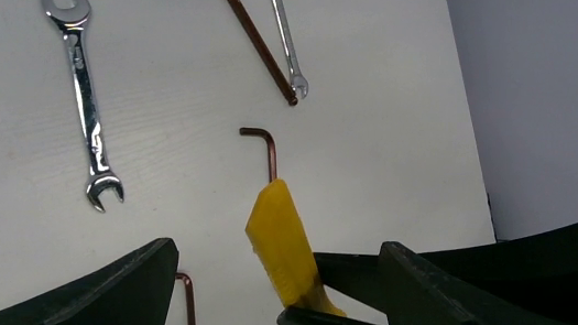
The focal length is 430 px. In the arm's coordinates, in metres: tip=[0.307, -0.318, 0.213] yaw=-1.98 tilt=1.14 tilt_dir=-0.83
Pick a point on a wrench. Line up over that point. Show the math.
Wrench: at (72, 21)
Where the gripper would land: (272, 248)
Gap right in the image ≈ -0.026 m
Gap up in the image ≈ 0.145 m
Image right, in the arm's axes = (cos(yaw), sin(yaw)) = (cos(-1.98), sin(-1.98)) = (-0.398, -0.917)
Image up, in the arm's axes = (-sin(yaw), cos(yaw)) = (0.917, -0.398)
Move = gap right × image right + gap up × image up = -0.026 × (-0.398, -0.917) + 0.145 × (0.917, -0.398) = (0.143, -0.034) m
Target = tip + move = (0.307, -0.318) + (0.143, -0.034) = (0.450, -0.352) m
Distance to move = √(0.143² + (-0.034)²) = 0.147 m
Lined up before the move (within 0.02 m)? 0.147 ≥ 0.02, so no
